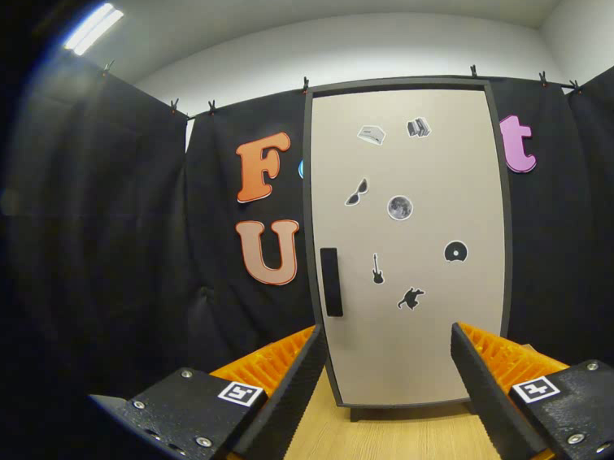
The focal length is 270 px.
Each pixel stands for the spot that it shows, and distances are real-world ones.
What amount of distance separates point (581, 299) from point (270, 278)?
4.417 ft

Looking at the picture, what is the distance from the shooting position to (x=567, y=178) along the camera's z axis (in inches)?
27.17

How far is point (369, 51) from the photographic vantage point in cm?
111.3

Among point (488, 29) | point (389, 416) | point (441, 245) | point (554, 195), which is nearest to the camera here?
point (441, 245)

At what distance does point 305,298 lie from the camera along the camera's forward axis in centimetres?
108.4

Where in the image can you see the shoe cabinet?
(407, 370)

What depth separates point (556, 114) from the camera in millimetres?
683

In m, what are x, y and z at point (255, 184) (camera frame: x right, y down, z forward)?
(-0.230, -0.216, 1.133)

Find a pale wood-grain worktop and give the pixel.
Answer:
(391, 451)

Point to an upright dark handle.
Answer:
[331, 282]

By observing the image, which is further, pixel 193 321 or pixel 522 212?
pixel 193 321

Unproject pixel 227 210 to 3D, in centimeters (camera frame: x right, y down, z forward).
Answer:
(-37.3, -9.3, 119.2)

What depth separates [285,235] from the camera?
1.091 meters

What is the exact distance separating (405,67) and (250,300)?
1504 mm

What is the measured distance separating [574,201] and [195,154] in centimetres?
177.0

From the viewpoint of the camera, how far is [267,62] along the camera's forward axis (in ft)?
4.205

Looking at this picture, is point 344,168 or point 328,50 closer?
point 344,168

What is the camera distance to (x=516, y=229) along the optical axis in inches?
31.70

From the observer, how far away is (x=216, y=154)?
1216 millimetres

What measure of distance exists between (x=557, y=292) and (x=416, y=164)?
1.010 meters
